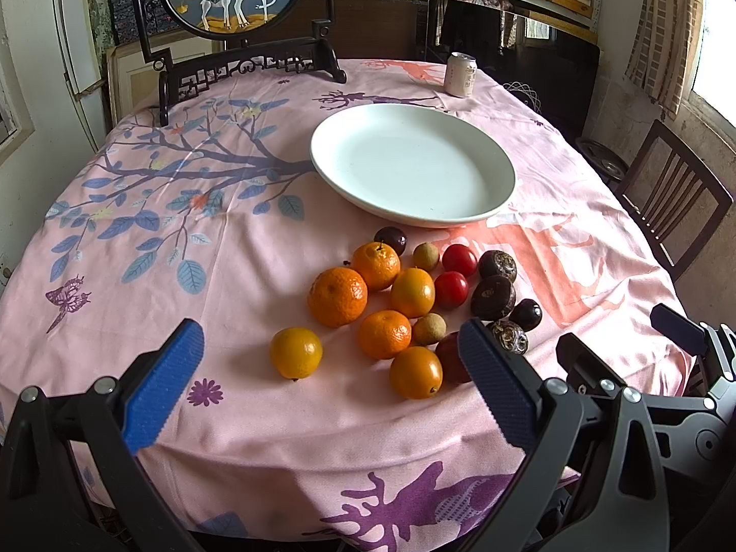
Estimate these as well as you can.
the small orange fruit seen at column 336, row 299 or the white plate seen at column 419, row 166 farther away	white plate
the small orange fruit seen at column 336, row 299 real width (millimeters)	44
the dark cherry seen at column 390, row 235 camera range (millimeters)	274
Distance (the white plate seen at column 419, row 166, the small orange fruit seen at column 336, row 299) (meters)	0.231
